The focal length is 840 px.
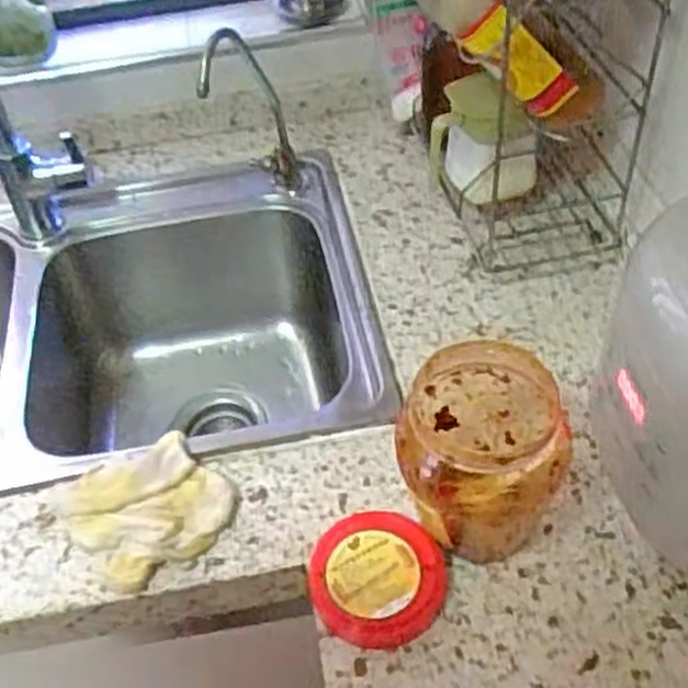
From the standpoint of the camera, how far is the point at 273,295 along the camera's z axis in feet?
3.260

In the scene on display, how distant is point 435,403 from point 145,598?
10.06 inches

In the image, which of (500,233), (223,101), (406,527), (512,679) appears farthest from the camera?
(223,101)

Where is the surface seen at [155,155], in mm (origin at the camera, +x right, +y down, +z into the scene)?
(-226, -226, 989)

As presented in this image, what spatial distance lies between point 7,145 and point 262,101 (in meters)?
0.295

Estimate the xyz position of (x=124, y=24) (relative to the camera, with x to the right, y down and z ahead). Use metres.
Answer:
(-0.267, -0.389, 0.996)

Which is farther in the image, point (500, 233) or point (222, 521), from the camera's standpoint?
point (500, 233)

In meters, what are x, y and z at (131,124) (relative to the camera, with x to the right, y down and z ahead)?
(-0.254, -0.262, 0.983)

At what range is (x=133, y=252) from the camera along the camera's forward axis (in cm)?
94.1

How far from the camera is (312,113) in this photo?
3.316 ft

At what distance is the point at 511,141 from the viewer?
0.769 metres

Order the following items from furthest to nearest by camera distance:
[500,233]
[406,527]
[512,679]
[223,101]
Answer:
1. [223,101]
2. [500,233]
3. [406,527]
4. [512,679]

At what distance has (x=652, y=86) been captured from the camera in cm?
66.8

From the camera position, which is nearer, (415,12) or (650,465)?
(650,465)

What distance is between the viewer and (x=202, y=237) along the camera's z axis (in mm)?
941

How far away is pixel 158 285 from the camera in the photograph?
978mm

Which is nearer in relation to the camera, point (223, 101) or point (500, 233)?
point (500, 233)

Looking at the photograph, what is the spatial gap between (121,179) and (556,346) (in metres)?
0.528

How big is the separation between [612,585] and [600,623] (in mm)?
32

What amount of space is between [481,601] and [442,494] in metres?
0.103

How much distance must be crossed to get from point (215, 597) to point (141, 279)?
0.446 metres

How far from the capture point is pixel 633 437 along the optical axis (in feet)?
1.865

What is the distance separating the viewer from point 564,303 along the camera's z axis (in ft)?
2.584
